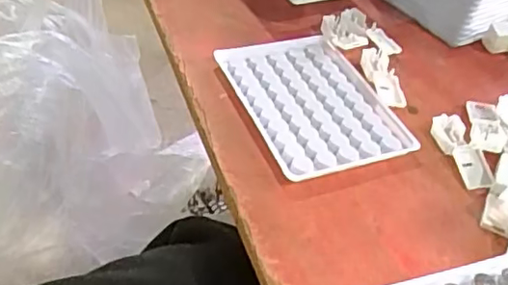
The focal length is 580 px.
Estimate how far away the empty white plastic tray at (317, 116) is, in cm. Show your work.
Endpoints: (214, 52), (419, 149)
Actual size ≈ 15.3 cm
Apparent size = √((419 - 214)² + (149 - 52)²) = 227 px
Depth = focal length · actual size / apparent size = 580 · 15.3 / 227 = 39.1 cm
